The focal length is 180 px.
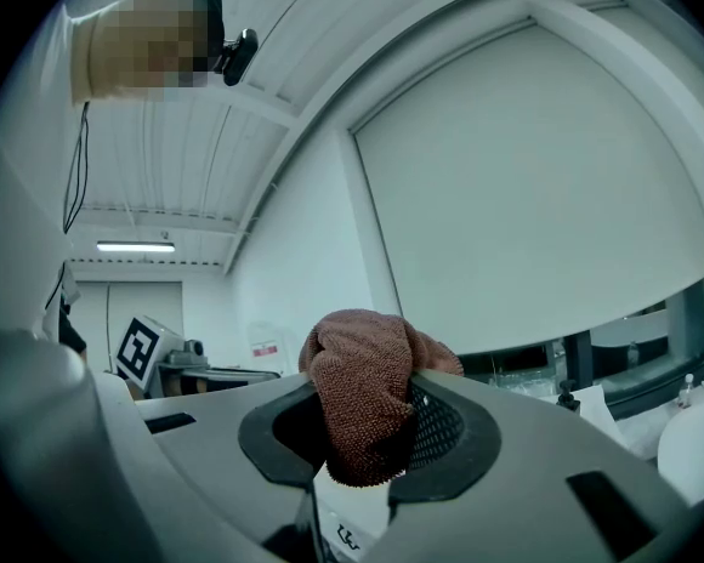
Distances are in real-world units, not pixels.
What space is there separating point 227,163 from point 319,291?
160.7 centimetres

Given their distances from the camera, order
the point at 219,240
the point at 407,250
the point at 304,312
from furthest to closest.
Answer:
the point at 219,240 > the point at 304,312 > the point at 407,250

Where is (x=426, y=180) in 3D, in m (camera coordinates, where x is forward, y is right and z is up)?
(0.771, 0.353, 0.490)

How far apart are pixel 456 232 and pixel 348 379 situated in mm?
790

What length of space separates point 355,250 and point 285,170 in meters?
1.296

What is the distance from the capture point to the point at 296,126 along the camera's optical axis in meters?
1.115

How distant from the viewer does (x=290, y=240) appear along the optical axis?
1424mm

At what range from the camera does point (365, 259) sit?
885 mm

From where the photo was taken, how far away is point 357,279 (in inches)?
35.21

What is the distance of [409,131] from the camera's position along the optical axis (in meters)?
0.819

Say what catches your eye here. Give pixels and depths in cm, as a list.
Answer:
- cloth (365,386): 7.1 cm

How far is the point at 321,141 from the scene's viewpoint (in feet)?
3.828

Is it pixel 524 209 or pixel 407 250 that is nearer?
pixel 524 209

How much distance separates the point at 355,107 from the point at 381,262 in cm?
110.2

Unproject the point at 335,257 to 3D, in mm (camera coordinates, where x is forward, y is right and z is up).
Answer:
(1018, -92, 132)

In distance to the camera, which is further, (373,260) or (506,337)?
(373,260)

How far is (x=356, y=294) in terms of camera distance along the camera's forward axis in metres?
0.901

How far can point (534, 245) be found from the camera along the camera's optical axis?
18.03 inches
